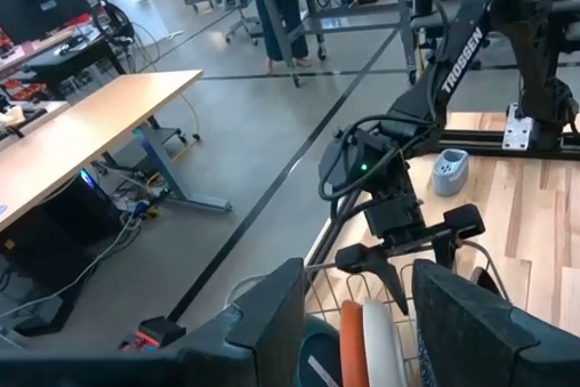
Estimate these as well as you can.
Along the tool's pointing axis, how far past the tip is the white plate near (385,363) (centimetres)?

19.5

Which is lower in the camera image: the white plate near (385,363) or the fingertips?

the white plate near (385,363)

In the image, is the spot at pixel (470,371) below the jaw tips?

yes

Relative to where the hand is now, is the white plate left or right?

right

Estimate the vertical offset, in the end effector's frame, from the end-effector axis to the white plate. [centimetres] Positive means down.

21.3

